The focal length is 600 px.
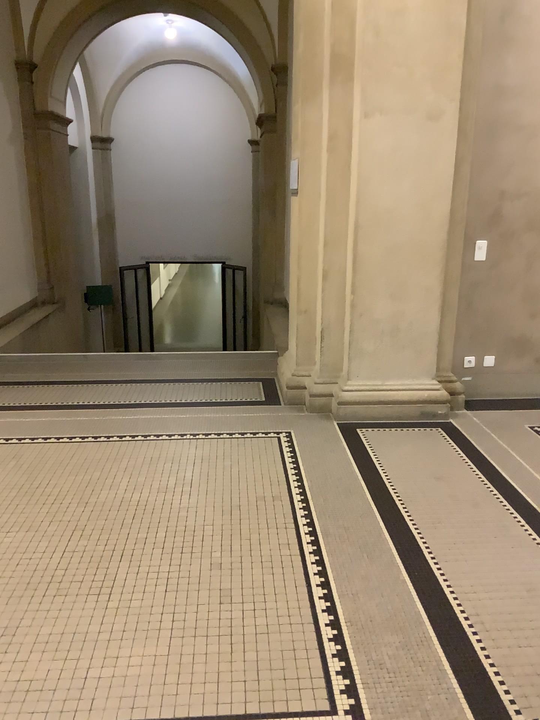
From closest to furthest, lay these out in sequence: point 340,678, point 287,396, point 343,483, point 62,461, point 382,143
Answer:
point 340,678 < point 343,483 < point 62,461 < point 382,143 < point 287,396

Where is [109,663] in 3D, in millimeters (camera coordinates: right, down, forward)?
(-547, 1071, 2055)

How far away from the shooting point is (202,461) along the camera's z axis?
3.64 meters

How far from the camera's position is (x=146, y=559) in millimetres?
2639

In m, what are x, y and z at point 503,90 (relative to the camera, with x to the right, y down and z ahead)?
(1.64, -1.83, 4.18)

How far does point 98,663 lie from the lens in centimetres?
206

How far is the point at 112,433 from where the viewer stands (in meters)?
4.05

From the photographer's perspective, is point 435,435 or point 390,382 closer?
point 435,435

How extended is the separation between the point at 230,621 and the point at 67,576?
2.46 ft

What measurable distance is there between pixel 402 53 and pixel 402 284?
146cm

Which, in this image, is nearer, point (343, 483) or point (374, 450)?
point (343, 483)

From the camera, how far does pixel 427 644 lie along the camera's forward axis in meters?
2.15

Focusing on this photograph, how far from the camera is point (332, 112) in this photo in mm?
4094

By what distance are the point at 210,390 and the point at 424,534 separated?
7.98 ft

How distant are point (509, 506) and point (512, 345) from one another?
1.91 metres

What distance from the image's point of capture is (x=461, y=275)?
14.5 feet

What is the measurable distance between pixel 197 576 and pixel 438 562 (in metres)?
1.06

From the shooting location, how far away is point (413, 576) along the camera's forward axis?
2.53m

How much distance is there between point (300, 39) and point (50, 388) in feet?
10.7

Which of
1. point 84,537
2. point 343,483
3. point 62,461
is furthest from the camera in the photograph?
point 62,461

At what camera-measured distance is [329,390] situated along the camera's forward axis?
14.4 ft

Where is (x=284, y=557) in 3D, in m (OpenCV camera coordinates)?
(0.07, 0.91, 2.67)

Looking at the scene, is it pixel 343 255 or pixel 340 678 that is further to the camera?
pixel 343 255
